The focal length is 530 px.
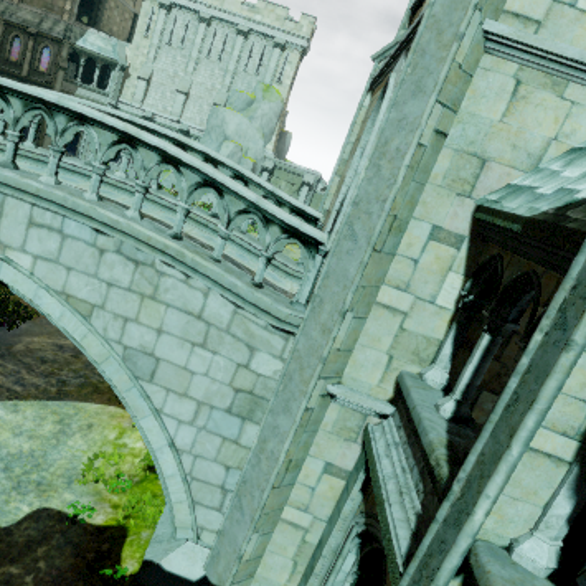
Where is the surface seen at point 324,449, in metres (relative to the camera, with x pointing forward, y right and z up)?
(7.74, 0.41, -2.28)

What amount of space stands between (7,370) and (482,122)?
544 inches

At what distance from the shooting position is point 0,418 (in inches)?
490

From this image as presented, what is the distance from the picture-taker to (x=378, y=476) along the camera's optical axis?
20.8 ft

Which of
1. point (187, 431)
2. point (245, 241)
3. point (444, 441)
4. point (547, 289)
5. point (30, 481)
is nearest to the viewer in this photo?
point (547, 289)

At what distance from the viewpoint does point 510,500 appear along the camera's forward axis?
4004 mm

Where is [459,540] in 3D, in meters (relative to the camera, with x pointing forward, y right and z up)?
(4.04, 1.19, -1.82)

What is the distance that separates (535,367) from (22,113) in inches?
280

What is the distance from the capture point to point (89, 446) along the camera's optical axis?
12468 millimetres

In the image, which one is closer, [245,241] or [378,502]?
[378,502]

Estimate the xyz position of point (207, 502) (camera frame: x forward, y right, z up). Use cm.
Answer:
(832, -141, -337)

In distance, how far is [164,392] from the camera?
790cm

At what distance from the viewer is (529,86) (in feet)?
21.5

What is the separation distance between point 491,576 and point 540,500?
66cm

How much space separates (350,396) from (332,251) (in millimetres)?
2016

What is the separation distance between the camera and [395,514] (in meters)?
5.62

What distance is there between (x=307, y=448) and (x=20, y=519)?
21.6 ft

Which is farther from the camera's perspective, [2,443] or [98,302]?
[2,443]

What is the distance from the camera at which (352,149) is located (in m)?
13.4

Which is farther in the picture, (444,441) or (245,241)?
(245,241)

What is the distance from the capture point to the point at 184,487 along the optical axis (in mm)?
8254

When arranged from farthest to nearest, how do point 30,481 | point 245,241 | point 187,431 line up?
1. point 30,481
2. point 245,241
3. point 187,431

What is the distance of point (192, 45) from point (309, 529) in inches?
1666
